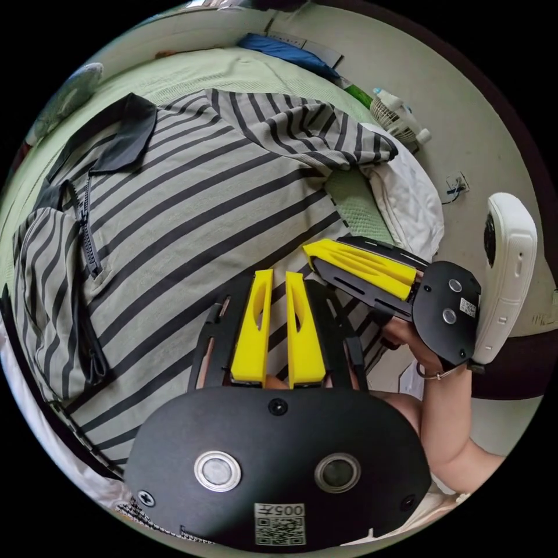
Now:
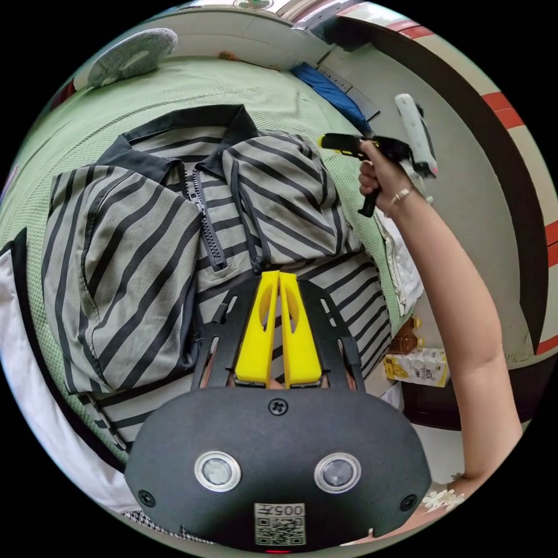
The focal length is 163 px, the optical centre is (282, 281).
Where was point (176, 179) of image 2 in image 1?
[68, 197]
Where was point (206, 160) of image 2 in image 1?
[95, 164]
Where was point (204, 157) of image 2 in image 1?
[94, 161]
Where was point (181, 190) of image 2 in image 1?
[73, 205]
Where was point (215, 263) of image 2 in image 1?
[90, 268]
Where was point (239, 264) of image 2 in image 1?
[111, 261]
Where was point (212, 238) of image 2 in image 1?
[89, 242]
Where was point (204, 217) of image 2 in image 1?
[85, 222]
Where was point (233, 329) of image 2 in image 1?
on the gripper
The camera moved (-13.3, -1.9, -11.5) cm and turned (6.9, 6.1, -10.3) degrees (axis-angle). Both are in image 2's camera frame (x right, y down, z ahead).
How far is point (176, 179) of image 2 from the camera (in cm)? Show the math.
In image 1: (68, 197)
Lens distortion: too large to triangulate
Depth by eye ≈ 17.4 cm
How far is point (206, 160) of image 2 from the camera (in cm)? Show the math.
In image 1: (95, 164)
Lens distortion: too large to triangulate
Depth by eye ≈ 20.5 cm
